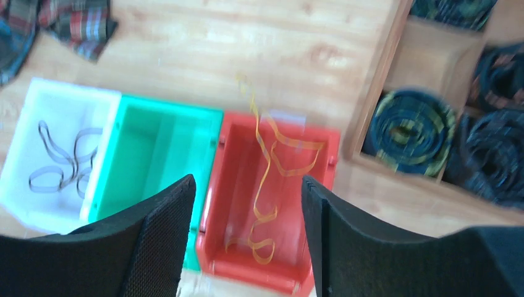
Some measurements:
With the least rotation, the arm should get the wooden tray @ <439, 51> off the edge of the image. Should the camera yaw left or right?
left
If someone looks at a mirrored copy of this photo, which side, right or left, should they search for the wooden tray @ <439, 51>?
left
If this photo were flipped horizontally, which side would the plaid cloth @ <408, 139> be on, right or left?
left
